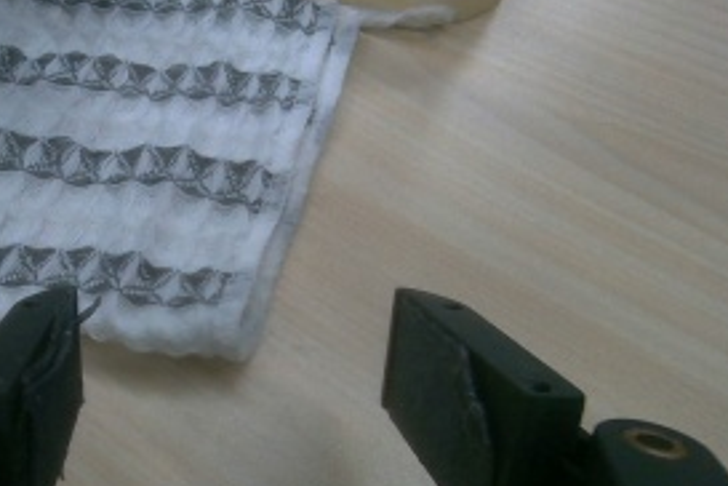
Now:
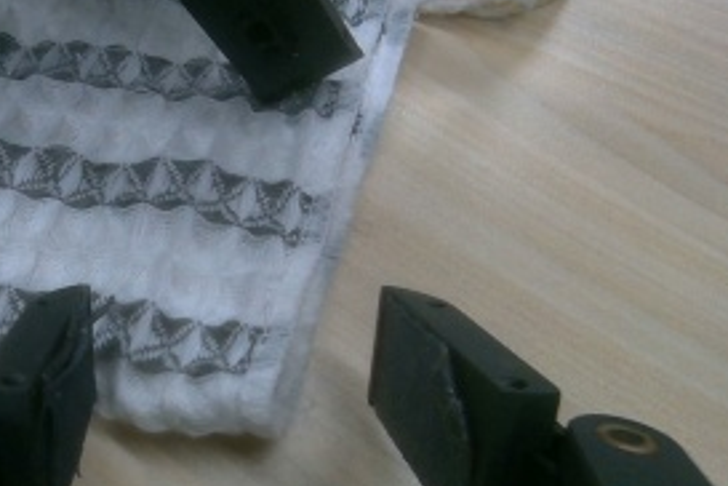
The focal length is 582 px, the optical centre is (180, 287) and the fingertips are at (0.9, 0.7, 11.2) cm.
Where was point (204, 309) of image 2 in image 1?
[182, 261]
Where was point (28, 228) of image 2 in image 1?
[35, 201]
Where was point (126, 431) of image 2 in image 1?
[117, 351]
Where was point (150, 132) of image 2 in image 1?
[137, 125]
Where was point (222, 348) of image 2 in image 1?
[197, 289]
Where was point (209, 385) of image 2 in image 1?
[187, 314]
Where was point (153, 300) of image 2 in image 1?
[139, 251]
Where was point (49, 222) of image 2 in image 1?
[53, 197]
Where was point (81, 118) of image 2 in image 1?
[79, 115]
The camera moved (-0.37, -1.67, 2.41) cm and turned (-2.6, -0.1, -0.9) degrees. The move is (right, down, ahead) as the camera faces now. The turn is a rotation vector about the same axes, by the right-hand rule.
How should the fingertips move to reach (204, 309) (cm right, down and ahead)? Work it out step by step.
Same point in image 1: (182, 261)
Lens distortion: small
Corrected for the turn = (182, 261) rotated by (2.6, 0.1, 0.9) degrees = (184, 235)
Disparity in y = 235 - 309 = -74 px
Pixels from centre = 235 - 287 = -52 px
Depth = (focal length · move down - pixels from centre · move ahead) / disparity = (582 · (-1.67) - (-52) · 2.41) / (-74) = (-971.94 - (-125.32)) / (-74) = -846.62 / (-74) = 11.4 cm
Right of the camera = (x - centre x) · depth / focal length = (204 - 180) · 11.4 / 582 = 0.5 cm
Down from the camera = (y - centre y) · depth / focal length = (309 - 287) · 11.4 / 582 = 0.4 cm
From the fingertips = (right, down, depth) - fingertips = (0.5, 0.4, 11.4) - (0.9, 0.7, 11.2) = (-0.4, -0.3, 0.2) cm
Between the fingers? yes
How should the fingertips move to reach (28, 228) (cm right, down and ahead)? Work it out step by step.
Same point in image 1: (35, 201)
Lens distortion: small
Corrected for the turn = (35, 201) rotated by (2.6, 0.1, 0.9) degrees = (37, 172)
Disparity in y = 172 - 228 = -56 px
Pixels from centre = 172 - 287 = -115 px
Depth = (focal length · move down - pixels from centre · move ahead) / disparity = (582 · (-1.67) - (-115) · 2.41) / (-56) = (-971.94 - (-277.15)) / (-56) = -694.79 / (-56) = 12.4 cm
Right of the camera = (x - centre x) · depth / focal length = (28 - 180) · 12.4 / 582 = -3.2 cm
Down from the camera = (y - centre y) · depth / focal length = (228 - 287) · 12.4 / 582 = -1.3 cm
From the fingertips = (right, down, depth) - fingertips = (-3.2, -1.3, 12.4) - (0.9, 0.7, 11.2) = (-4.1, -2.0, 1.2) cm
Between the fingers? no
